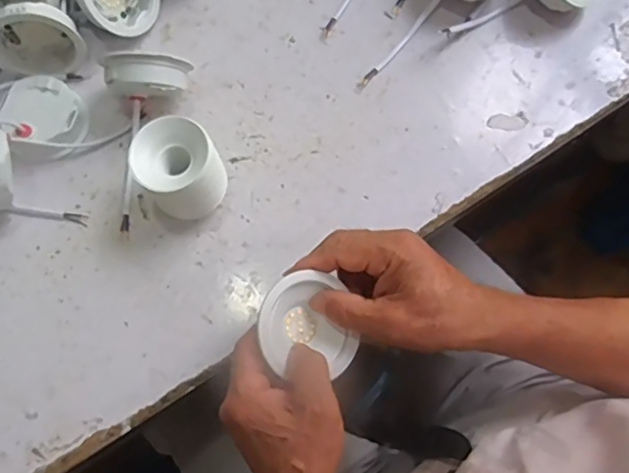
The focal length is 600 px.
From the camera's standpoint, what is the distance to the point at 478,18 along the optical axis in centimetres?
52.4

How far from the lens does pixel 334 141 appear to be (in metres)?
0.49

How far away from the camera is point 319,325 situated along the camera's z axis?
40.4 centimetres

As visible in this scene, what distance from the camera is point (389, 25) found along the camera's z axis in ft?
1.73

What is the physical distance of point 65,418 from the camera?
42.8 centimetres

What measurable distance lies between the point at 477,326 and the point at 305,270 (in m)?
0.12

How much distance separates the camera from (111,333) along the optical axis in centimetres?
44.7

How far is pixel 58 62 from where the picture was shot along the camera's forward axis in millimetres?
510

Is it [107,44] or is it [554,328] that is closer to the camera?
[554,328]

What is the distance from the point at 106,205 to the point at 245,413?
0.705 feet

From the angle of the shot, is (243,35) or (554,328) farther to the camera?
(243,35)

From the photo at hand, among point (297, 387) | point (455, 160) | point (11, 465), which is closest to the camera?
point (297, 387)

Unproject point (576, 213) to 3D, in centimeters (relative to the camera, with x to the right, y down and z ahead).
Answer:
(51.0, -4.5, 116.0)

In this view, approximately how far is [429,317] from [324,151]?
0.18 meters

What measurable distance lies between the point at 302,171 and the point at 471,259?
0.25 meters

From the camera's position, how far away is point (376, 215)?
47.6 centimetres

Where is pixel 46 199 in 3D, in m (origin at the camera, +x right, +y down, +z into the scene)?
(-0.213, -0.029, 0.473)

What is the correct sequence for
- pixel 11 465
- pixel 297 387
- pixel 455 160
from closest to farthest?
pixel 297 387, pixel 11 465, pixel 455 160

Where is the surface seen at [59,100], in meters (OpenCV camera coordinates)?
(-0.205, -0.109, 0.479)

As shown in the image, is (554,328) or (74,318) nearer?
(554,328)

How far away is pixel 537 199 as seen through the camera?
1170mm

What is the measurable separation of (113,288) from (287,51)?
9.69 inches

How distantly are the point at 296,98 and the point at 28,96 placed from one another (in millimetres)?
215
